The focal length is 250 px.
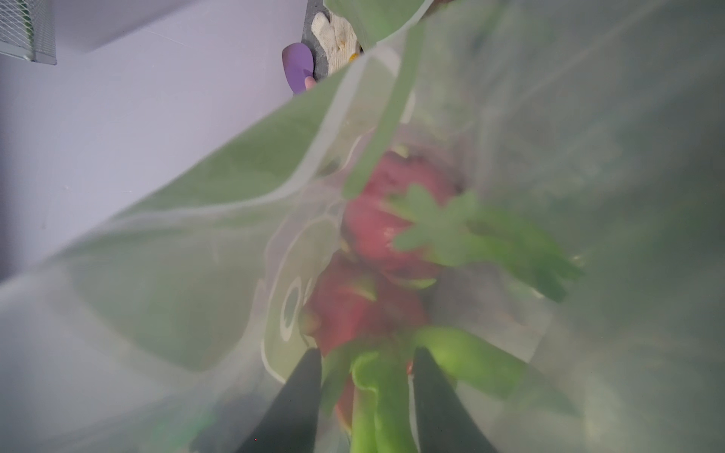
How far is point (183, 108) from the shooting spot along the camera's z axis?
1.377ft

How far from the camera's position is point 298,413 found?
66 mm

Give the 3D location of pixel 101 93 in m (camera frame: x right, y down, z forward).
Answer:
(-0.375, -0.168, 0.361)

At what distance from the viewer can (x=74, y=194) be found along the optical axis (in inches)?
14.89

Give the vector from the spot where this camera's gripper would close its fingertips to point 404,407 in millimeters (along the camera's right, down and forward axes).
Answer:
(17, 24, 13)

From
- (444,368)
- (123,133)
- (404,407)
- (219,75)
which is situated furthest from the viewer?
(219,75)

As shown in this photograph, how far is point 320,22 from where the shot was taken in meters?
0.382

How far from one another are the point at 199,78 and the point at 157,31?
0.069 meters

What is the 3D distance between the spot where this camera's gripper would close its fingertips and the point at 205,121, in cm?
49.1

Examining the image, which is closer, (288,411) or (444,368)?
(288,411)

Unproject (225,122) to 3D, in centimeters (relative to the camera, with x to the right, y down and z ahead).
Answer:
(-25.2, -16.5, 45.9)

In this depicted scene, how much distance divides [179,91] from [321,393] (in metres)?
0.486

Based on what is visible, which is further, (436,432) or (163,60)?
(163,60)

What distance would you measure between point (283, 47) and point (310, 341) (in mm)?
496

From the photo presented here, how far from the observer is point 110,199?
405mm

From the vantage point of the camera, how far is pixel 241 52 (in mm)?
440

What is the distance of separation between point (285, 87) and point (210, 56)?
0.420 feet

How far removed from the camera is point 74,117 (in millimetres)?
353

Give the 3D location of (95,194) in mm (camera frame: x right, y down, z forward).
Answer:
(-417, -37, 393)

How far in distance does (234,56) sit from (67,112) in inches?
9.48

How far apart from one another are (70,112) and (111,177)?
0.090 meters

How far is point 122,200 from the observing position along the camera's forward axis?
41.3 centimetres

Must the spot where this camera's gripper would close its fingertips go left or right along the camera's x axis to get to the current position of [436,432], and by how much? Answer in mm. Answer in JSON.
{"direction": "right", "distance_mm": 17}

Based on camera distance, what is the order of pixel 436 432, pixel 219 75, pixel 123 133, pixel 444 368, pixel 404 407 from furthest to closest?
pixel 219 75
pixel 123 133
pixel 444 368
pixel 404 407
pixel 436 432

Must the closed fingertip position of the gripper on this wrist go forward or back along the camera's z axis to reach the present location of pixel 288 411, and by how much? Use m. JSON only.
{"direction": "back", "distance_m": 0.030}

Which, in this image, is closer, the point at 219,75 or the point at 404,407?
the point at 404,407

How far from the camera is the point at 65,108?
0.346 metres
